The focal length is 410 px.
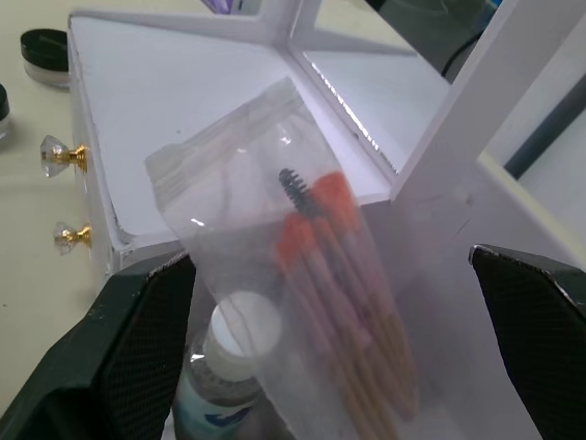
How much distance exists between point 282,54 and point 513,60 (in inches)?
6.43

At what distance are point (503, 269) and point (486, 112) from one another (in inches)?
3.23

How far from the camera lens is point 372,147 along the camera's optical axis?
20.9 centimetres

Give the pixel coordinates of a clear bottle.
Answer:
(226,387)

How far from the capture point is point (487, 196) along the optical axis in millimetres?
212

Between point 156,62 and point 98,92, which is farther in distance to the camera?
point 156,62

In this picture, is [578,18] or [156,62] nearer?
[578,18]

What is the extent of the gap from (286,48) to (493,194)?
0.158 meters

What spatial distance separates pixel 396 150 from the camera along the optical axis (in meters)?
0.210

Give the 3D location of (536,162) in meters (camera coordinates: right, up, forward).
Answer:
(0.407, 0.096, 0.669)

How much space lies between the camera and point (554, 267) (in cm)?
7.6

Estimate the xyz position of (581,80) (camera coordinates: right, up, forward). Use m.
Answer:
(0.431, 0.208, 0.596)

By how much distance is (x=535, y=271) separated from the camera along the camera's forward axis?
75 millimetres

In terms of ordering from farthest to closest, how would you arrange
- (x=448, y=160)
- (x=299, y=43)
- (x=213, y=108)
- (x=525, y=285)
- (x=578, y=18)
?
1. (x=299, y=43)
2. (x=213, y=108)
3. (x=448, y=160)
4. (x=578, y=18)
5. (x=525, y=285)

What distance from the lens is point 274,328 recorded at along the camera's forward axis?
0.128m

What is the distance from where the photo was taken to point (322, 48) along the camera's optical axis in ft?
0.946

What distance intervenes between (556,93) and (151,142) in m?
0.684

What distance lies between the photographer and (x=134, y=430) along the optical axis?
64 millimetres
